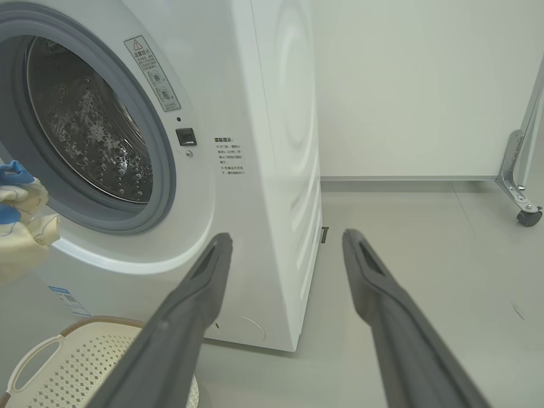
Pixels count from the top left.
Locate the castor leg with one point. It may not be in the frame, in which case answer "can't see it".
x=527, y=216

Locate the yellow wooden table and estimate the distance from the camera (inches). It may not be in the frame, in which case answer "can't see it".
can't see it

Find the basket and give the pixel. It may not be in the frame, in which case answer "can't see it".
x=73, y=362

